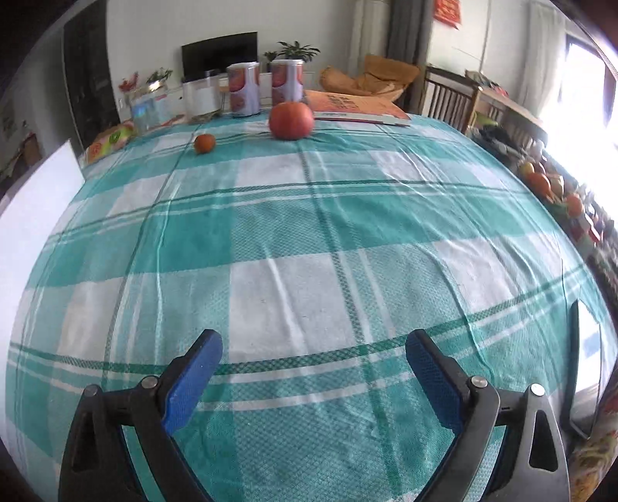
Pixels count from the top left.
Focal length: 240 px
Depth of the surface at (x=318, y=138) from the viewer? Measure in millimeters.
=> The surface at (x=318, y=138) sits about 324 millimeters away.
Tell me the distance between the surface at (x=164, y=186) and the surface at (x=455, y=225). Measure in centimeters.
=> Roughly 33.6 centimeters in a straight line.
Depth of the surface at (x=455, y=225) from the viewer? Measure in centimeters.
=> Estimated at 21.2 centimeters.
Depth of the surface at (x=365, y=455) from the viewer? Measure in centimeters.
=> The depth is 9.4 centimeters.
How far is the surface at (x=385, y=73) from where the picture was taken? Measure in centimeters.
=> Close to 156.6 centimeters.
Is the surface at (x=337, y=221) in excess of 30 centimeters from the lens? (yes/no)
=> no
